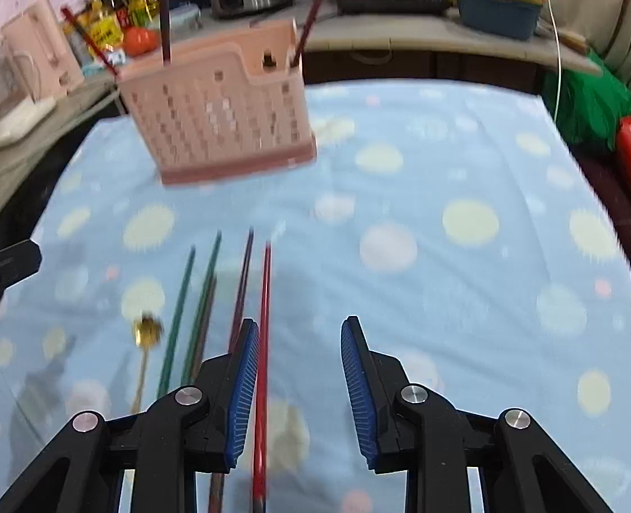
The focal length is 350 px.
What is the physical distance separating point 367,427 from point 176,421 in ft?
0.14

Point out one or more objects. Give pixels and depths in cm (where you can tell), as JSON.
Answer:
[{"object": "dark maroon chopstick", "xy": [241, 294], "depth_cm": 27.0}, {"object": "glossy red chopstick", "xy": [262, 372]}]

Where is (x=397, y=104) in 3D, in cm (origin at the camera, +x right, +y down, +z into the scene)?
(11.2, -20.2, 42.6)

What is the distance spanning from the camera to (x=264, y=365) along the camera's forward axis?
0.23m

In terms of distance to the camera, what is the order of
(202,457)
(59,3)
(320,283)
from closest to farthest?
1. (202,457)
2. (320,283)
3. (59,3)

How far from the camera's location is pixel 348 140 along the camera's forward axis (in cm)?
38.3

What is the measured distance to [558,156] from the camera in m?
0.34

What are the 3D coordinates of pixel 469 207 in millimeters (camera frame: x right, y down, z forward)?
(142, -44, 297)

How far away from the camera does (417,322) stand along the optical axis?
23.7 cm

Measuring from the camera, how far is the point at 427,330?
0.761ft

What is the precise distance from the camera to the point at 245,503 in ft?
0.56

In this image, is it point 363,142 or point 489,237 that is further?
point 363,142

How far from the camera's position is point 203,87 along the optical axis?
11.25 inches

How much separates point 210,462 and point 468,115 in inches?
18.17

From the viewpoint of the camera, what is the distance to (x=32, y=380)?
23.1 cm

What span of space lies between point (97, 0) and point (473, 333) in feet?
3.69

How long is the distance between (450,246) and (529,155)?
7.30 inches

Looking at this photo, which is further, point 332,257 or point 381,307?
point 332,257
